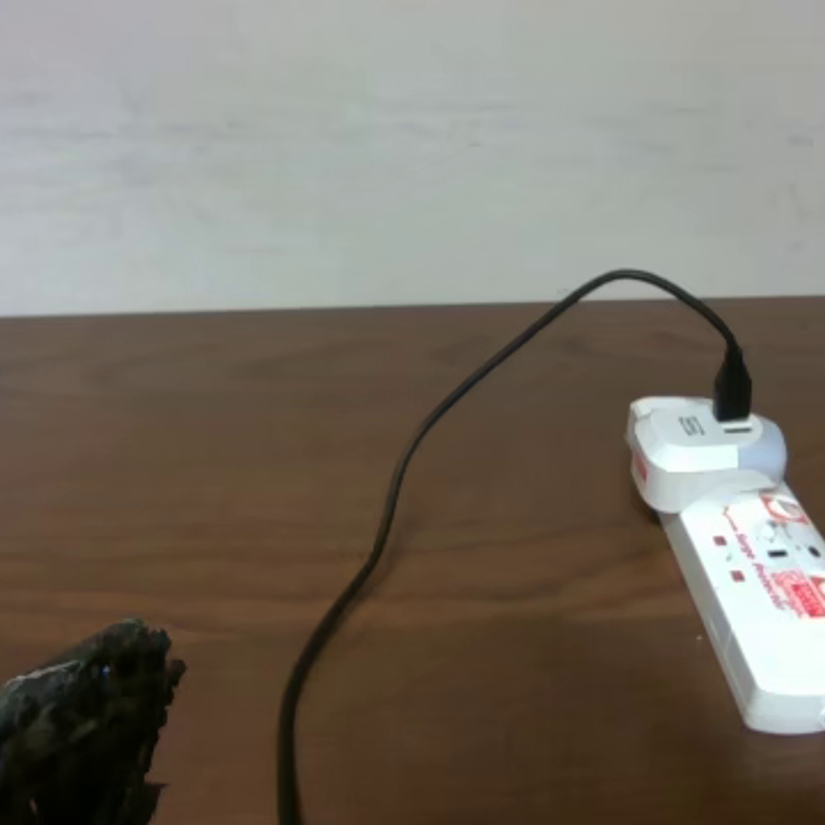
Identify whether the white adapter at column 803, row 642 is left or right of the gripper in the image.
Answer: Right
how far is the white adapter at column 803, row 642 in front of gripper along the direction its pointing
I need it in centimetres. Round it.
Answer: 15 cm
